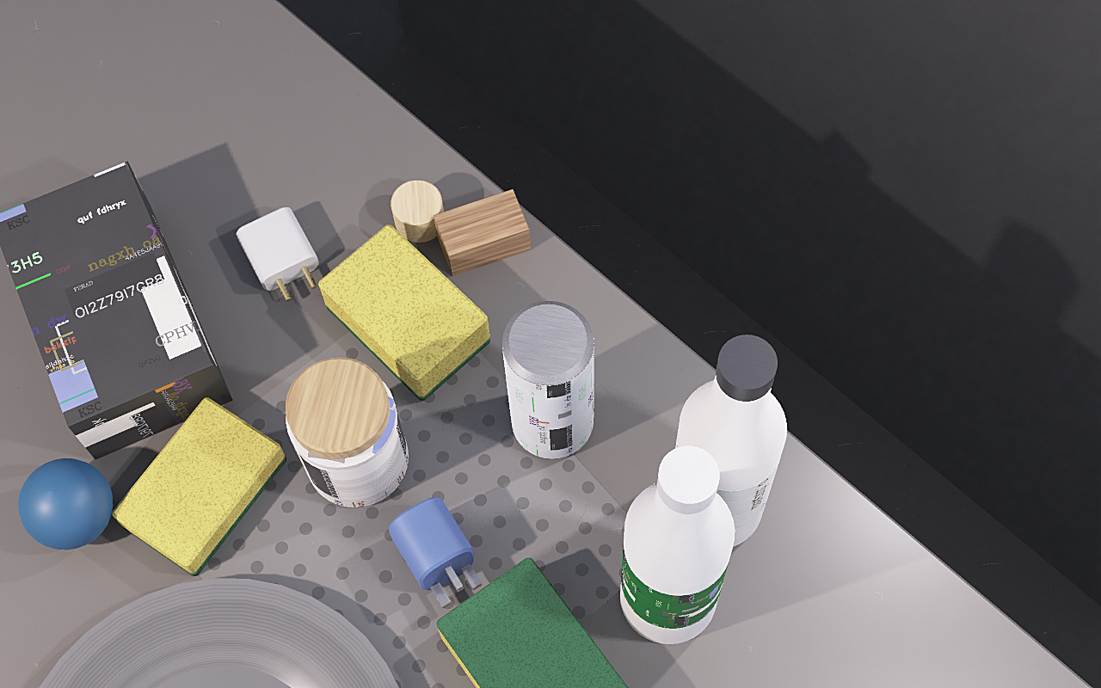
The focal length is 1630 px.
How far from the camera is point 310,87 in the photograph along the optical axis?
1.17 m

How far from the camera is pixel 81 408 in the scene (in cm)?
100.6

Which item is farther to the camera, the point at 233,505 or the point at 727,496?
the point at 233,505

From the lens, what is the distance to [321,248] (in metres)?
1.12

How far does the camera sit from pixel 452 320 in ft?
3.44

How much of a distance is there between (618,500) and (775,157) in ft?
1.86

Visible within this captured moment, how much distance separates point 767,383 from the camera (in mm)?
823

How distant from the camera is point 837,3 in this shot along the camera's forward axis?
49.60 inches

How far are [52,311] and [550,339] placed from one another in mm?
329

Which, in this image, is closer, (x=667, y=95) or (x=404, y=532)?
(x=404, y=532)

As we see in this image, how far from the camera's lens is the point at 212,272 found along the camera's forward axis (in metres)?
1.11

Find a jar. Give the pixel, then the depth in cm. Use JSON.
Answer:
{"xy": [347, 432], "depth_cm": 95.3}

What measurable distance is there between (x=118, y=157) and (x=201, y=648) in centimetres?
36.3

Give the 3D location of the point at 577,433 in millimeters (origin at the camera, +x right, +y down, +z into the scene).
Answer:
(17, 56, 1020)

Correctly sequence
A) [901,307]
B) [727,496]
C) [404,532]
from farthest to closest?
[901,307] → [404,532] → [727,496]

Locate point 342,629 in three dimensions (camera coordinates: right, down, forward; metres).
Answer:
(-0.126, 0.174, 0.994)

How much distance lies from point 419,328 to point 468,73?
3.049 ft

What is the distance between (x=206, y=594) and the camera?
1006mm
